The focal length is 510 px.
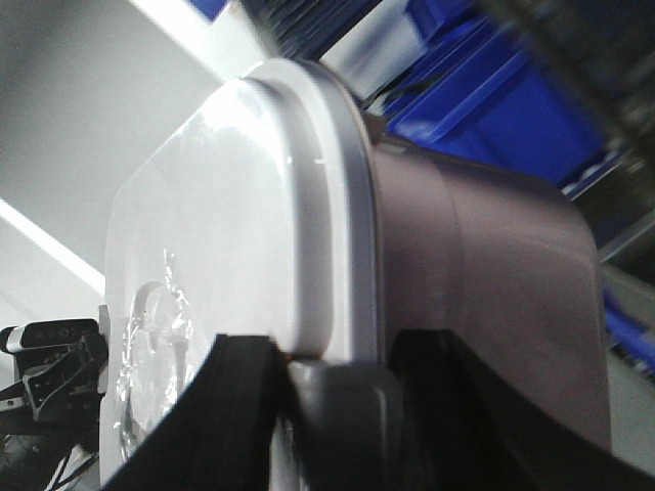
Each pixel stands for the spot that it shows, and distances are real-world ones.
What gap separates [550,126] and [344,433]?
67.7cm

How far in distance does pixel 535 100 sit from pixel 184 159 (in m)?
0.613

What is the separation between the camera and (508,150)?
695 millimetres

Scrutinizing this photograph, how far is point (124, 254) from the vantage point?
217 millimetres

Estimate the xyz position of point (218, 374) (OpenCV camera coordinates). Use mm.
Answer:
(-20, 26, 91)

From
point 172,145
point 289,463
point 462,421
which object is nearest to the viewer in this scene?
point 462,421

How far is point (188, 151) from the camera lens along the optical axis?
163 mm

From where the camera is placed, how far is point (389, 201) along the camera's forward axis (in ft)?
0.393

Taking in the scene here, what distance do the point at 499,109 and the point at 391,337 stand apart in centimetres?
63.4

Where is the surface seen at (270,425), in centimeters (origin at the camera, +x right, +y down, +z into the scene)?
(-1.0, 3.6, 9.2)

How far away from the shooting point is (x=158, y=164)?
19.1 cm

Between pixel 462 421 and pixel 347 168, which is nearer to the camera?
pixel 462 421

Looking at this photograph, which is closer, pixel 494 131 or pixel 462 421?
pixel 462 421

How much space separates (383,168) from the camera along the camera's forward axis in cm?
12.4

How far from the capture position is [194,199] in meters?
0.157

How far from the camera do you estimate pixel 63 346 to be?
15.27 inches

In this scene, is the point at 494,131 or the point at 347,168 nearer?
the point at 347,168

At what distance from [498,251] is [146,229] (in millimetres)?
131

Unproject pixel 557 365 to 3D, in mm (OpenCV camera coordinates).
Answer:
(64, 38, 141)

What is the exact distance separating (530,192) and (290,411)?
0.320 ft

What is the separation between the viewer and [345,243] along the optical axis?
102 mm

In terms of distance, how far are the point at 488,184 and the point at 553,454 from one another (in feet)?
0.291

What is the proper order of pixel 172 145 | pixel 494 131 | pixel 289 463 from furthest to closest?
pixel 494 131 > pixel 172 145 > pixel 289 463
